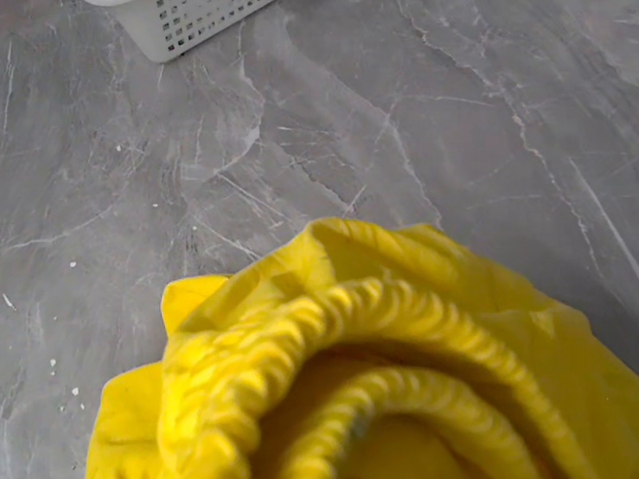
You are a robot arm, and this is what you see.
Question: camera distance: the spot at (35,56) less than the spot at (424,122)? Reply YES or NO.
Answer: NO

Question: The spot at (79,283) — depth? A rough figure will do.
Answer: ~40 cm

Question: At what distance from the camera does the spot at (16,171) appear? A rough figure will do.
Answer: ~46 cm

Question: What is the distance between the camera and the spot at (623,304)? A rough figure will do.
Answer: ~38 cm

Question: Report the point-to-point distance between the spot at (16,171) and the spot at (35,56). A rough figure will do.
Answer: ~14 cm

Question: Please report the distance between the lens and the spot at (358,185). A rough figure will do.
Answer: ~43 cm

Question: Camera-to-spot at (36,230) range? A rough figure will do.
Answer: ~43 cm

